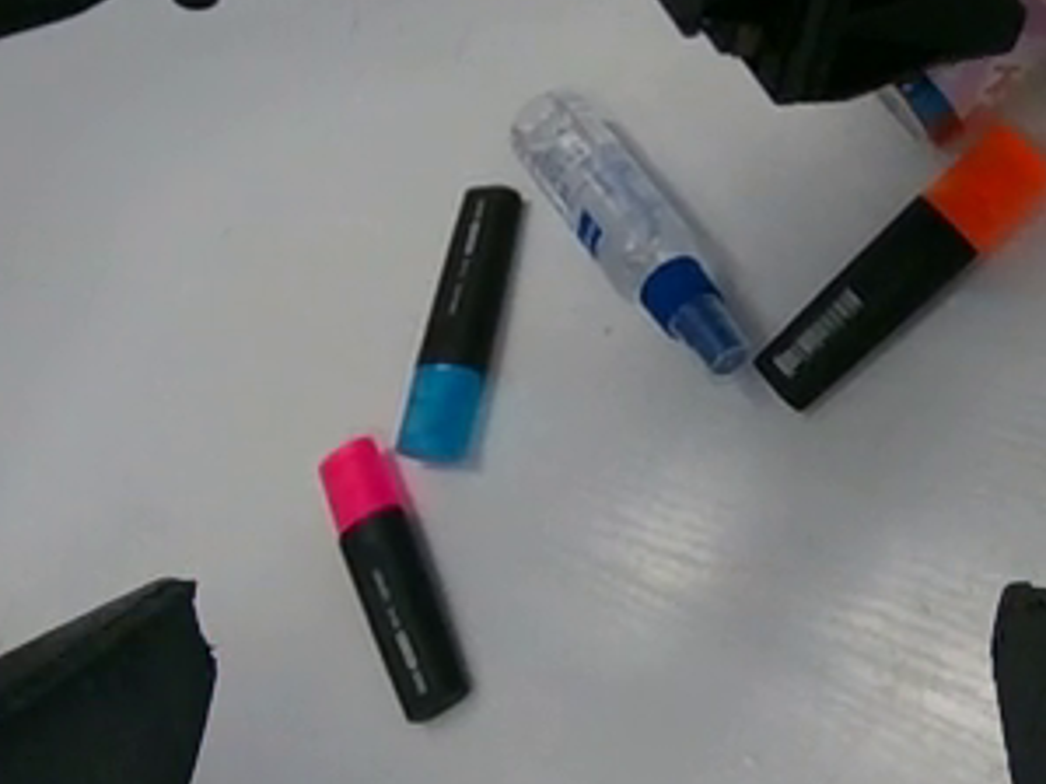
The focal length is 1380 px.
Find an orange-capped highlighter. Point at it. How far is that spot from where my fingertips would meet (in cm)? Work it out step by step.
Where the fingertips would meet: pixel (595, 614), depth ≈ 14.9 cm
Orange-capped highlighter: pixel (1005, 183), depth ≈ 40.8 cm
Ahead = object depth − fingertip depth = 40.8 − 14.9 = 25.9 cm
Right of the fingertips ≈ 11.2 cm
Down from the fingertips ≈ -9.5 cm
Straight-line distance = √(ahead² + right² + down²) = √(25.9² + 11.2² + (-9.5)²) = 29.8 cm
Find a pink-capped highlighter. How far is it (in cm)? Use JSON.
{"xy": [383, 544], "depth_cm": 47.3}
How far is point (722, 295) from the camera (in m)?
0.457
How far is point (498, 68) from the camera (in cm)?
53.9
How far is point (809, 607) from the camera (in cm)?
40.8
